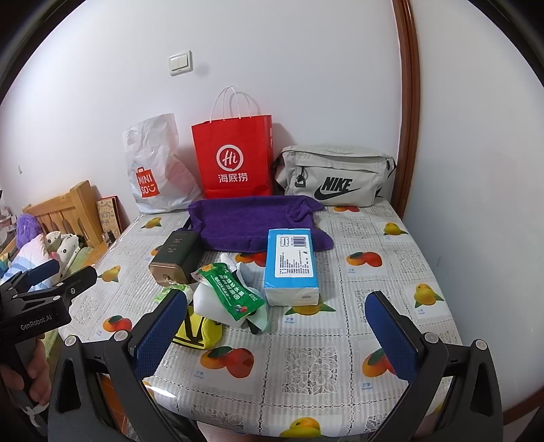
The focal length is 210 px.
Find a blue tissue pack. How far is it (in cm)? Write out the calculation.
Pixel: (289, 272)
Edges: (265, 267), (315, 266)
Apparent size = √((315 - 265)² + (267 - 266)²) = 50 px
True size ≈ 8.6 cm
Depth = focal length × true size / apparent size = 210 × 8.6 / 50 = 36.1 cm
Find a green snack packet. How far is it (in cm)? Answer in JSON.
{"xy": [238, 301], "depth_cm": 30.2}
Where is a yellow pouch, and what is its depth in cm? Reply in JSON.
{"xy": [199, 332], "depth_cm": 29.2}
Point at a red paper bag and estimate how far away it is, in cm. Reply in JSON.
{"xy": [235, 155], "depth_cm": 59.0}
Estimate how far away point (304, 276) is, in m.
0.336
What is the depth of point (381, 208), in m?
0.629
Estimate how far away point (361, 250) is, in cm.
46.5
